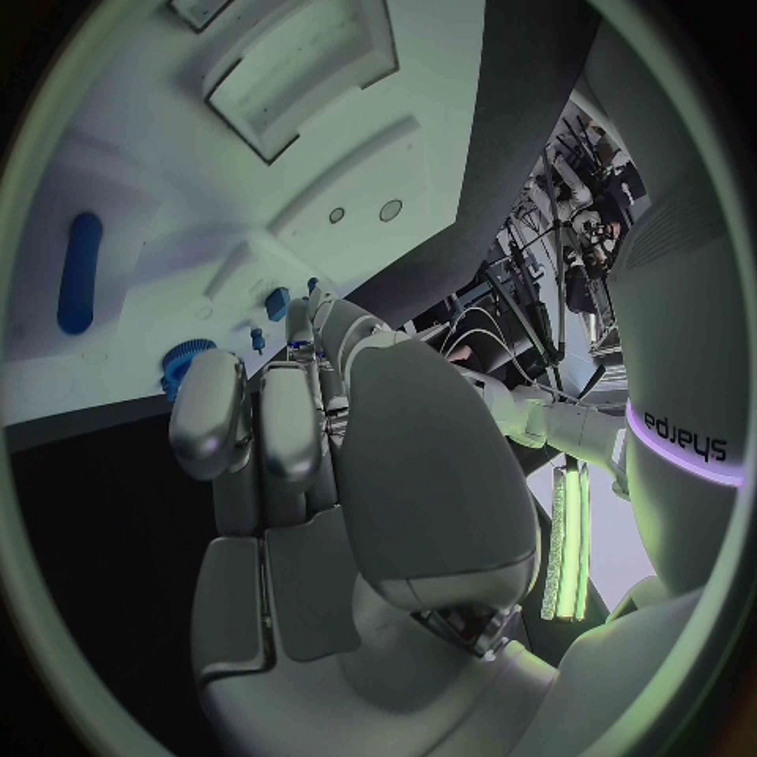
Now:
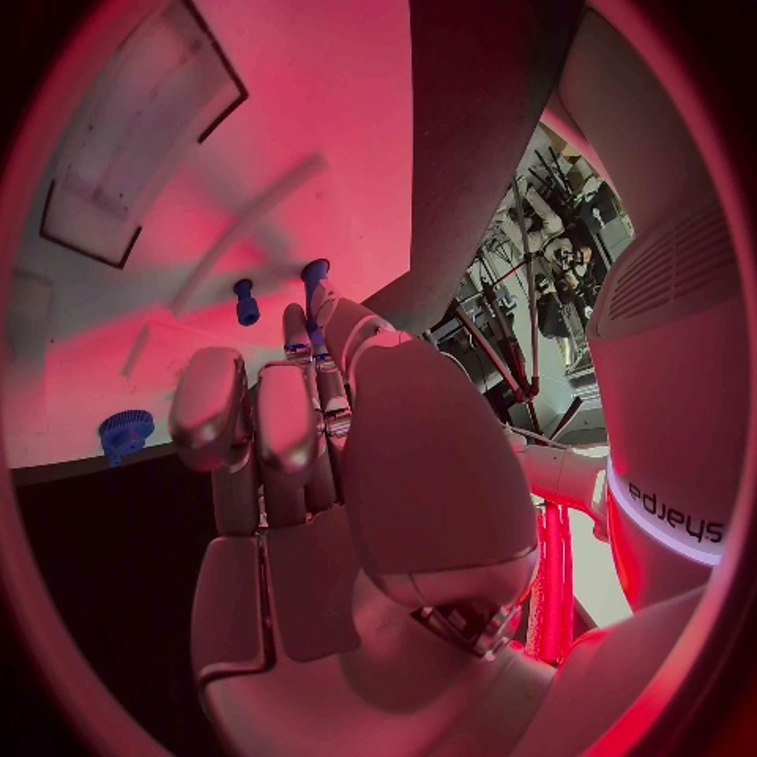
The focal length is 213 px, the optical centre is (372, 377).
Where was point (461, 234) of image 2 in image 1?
[499, 193]
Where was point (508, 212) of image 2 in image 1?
[536, 179]
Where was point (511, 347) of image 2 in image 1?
[539, 312]
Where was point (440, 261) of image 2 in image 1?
[480, 217]
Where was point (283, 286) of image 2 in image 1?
[366, 219]
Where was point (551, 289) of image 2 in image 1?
[578, 262]
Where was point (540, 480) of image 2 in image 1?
[563, 436]
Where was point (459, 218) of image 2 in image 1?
[499, 179]
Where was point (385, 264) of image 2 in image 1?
[437, 214]
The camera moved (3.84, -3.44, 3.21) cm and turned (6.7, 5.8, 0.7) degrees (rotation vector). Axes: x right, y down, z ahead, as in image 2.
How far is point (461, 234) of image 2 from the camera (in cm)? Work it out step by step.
Match in image 1: (499, 193)
Lens distortion: too large to triangulate
Depth by eye ≈ 22.5 cm
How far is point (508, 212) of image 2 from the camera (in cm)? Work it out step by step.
Match in image 1: (536, 179)
Lens distortion: too large to triangulate
Depth by eye ≈ 170.5 cm
